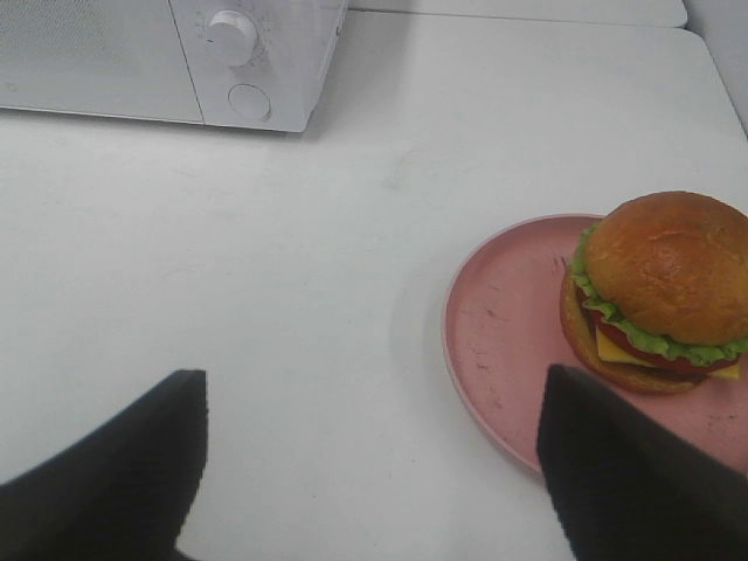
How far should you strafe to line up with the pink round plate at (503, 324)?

From here, 3.7 inches to the right.

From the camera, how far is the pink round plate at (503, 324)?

About 16.0 inches.

